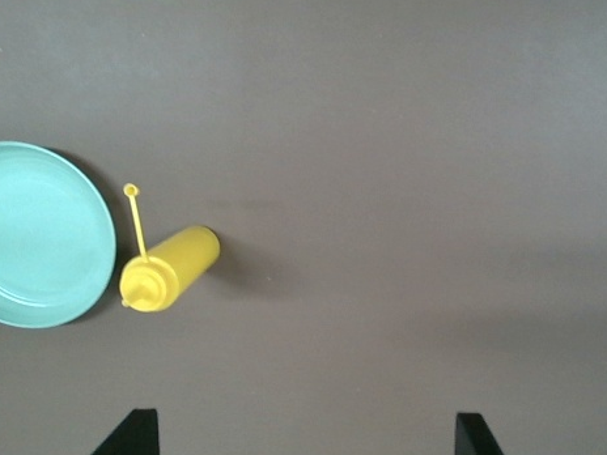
**Question:** In the wrist image, what vertical offset does the yellow bottle seen at (x=156, y=276) have from the end effector's pointing axis, in metres?
**Answer:** Up by 0.002 m

**Question:** Do you need to move left to be aligned with the yellow bottle seen at (x=156, y=276)?
**Answer:** Yes

**Question:** Approach-axis distance from fingertips to the yellow bottle seen at (x=156, y=276), please. Report lengths in metres.
**Answer:** Approx. 0.242 m

